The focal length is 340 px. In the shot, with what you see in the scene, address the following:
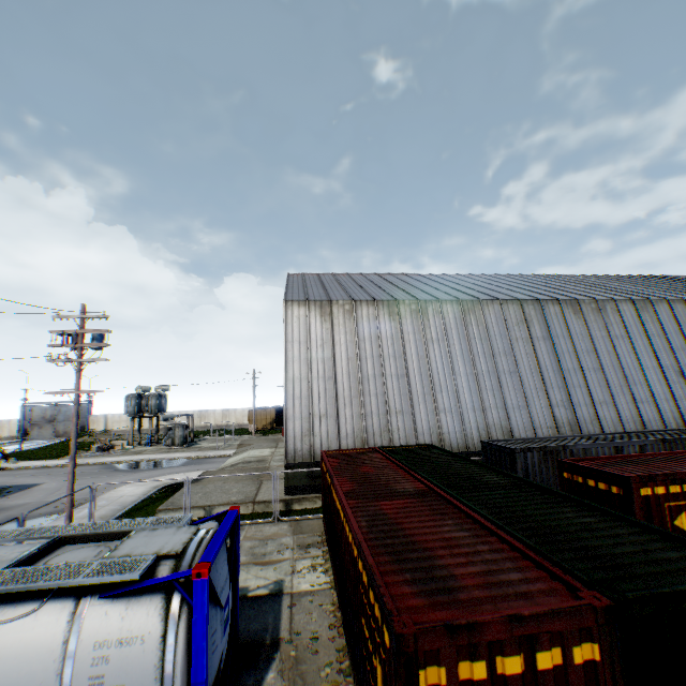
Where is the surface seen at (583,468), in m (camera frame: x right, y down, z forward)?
(7.46, 3.90, 10.63)

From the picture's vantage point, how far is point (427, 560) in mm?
5383

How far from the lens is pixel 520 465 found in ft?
46.1

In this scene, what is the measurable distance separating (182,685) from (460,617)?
4.18 m

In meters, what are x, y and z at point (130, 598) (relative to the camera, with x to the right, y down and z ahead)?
(-3.24, 3.89, 5.22)

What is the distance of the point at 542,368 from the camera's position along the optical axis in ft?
71.4

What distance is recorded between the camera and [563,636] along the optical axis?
12.6 ft

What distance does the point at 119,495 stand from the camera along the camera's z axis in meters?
20.6

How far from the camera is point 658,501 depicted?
9297mm

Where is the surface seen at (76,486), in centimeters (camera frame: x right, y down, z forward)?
(-1884, 1012, 2427)

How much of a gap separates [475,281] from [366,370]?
664 inches

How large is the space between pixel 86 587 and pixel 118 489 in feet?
68.1

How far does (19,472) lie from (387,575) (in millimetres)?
39418

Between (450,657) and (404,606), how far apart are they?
696 mm

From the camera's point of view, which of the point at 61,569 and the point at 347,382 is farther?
the point at 347,382

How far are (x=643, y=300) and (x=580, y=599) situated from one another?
2870cm

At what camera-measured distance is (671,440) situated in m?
15.1

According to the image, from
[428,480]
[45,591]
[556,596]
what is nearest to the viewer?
[556,596]

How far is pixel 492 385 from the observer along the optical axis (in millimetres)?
20922

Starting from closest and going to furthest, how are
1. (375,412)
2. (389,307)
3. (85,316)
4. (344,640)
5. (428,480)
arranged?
(344,640), (428,480), (85,316), (375,412), (389,307)

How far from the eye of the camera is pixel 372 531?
21.5ft

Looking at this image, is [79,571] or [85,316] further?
[85,316]

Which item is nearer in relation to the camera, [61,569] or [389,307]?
[61,569]
